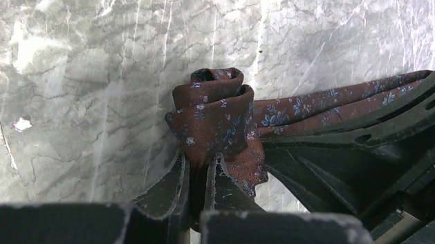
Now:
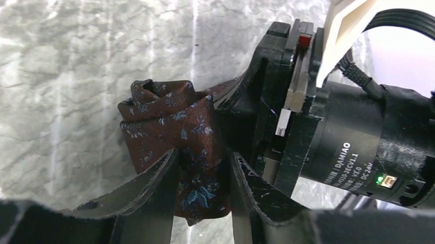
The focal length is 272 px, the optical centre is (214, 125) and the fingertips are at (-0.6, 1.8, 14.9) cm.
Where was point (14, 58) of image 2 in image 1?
[60, 63]
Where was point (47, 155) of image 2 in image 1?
[87, 177]
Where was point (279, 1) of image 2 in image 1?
[353, 1]
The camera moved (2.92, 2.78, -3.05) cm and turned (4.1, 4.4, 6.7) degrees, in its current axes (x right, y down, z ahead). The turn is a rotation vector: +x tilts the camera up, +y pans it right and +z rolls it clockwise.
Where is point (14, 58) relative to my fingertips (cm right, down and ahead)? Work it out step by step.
In image 1: (60, 63)
Lens distortion: small
Corrected for the turn = (60, 63) rotated by (-4.1, -4.4, -6.7) degrees = (28, 101)
Disparity in y = 101 − 58 = 43 px
Pixels from centre = 101 − 125 = -24 px
Depth = (focal length × move down − pixels from centre × move ahead) / disparity = (272 × 2.78 − (-24) × (-3.05)) / 43 = (756.16 − 73.2) / 43 = 682.96 / 43 = 15.9 cm
Right of the camera ≈ -11.9 cm
Down from the camera ≈ -4.0 cm
Offset = (right, down, depth) − fingertips = (-11.9, -4.0, 15.9) − (-0.6, 1.8, 14.9) = (-11.3, -5.8, 1.0) cm
Would the fingertips close on that exact spot? no
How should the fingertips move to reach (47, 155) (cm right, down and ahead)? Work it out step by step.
In image 1: (87, 177)
Lens distortion: small
Corrected for the turn = (87, 177) rotated by (-4.1, -4.4, -6.7) degrees = (67, 217)
Disparity in y = 217 − 155 = 62 px
Pixels from centre = 217 − 125 = 92 px
Depth = (focal length × move down − pixels from centre × move ahead) / disparity = (272 × 2.78 − 92 × (-3.05)) / 62 = (756.16 − (-280.6)) / 62 = 1036.76 / 62 = 16.7 cm
Right of the camera ≈ -10.4 cm
Down from the camera ≈ 1.9 cm
Offset = (right, down, depth) − fingertips = (-10.4, 1.9, 16.7) − (-0.6, 1.8, 14.9) = (-9.8, 0.1, 1.8) cm
Would the fingertips close on that exact spot? no
